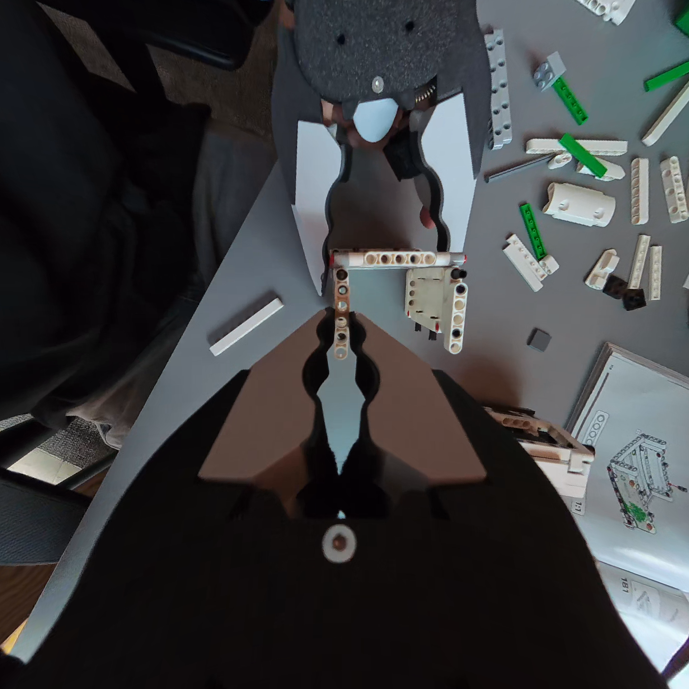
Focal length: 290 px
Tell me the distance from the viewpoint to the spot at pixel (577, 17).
around 24.1cm
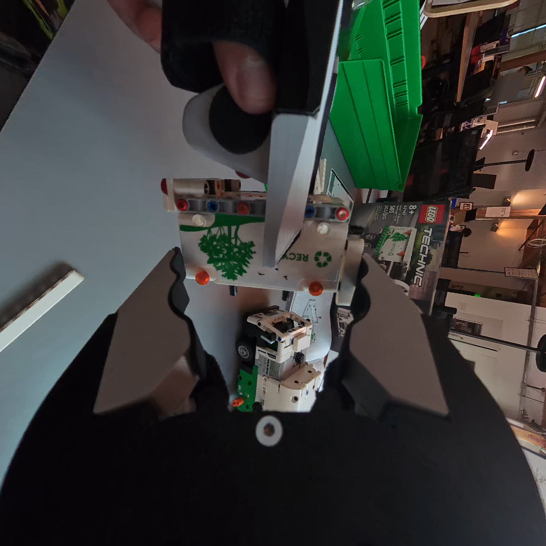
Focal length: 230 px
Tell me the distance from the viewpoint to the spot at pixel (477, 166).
around 496.6cm
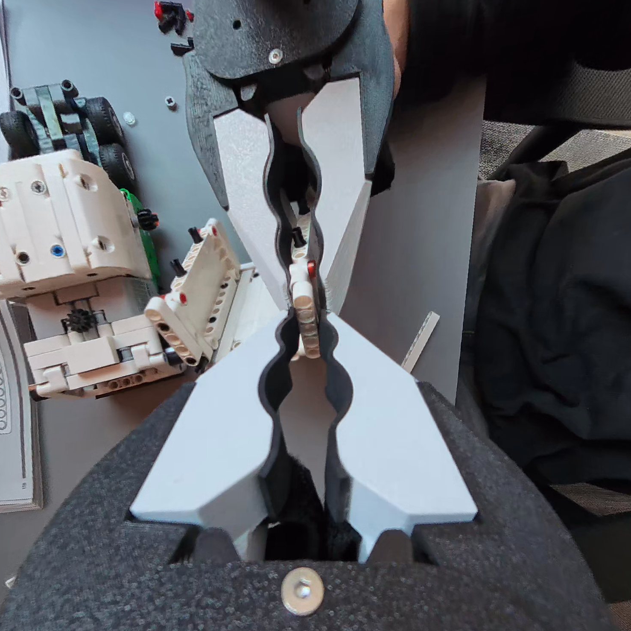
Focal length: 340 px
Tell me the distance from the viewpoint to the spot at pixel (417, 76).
around 27.9cm
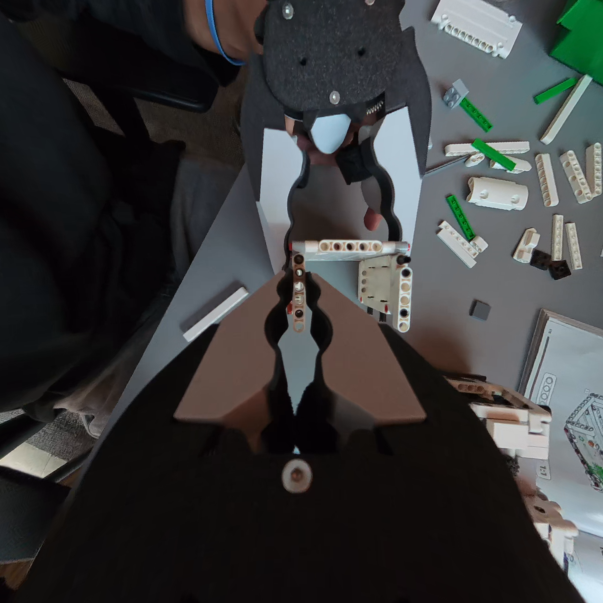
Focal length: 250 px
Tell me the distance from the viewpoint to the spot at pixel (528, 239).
around 25.5cm
